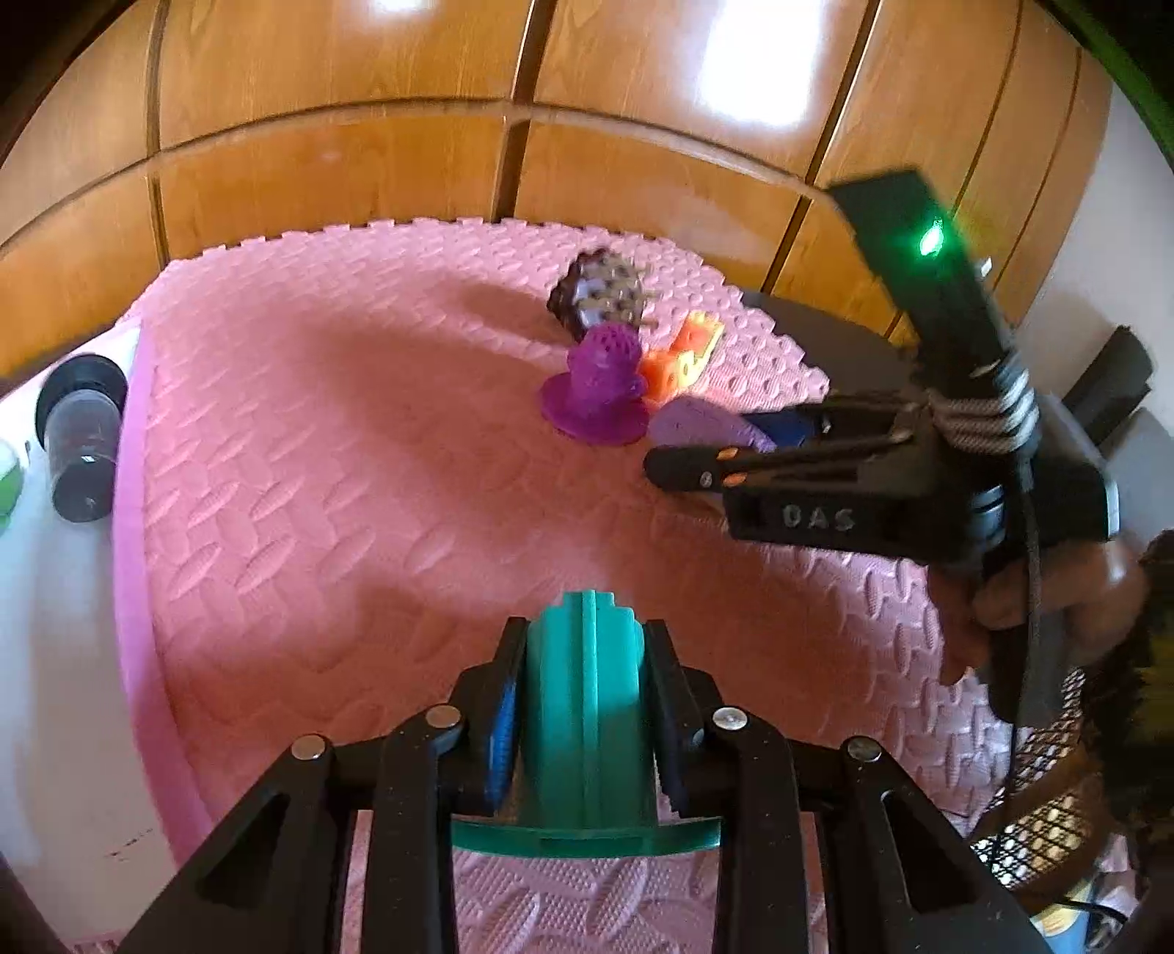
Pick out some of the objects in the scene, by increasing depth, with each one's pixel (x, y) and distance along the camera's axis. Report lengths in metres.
- purple plastic toy: [598, 401]; 0.202 m
- orange plastic toy: [666, 373]; 0.217 m
- brown pine cone: [599, 285]; 0.225 m

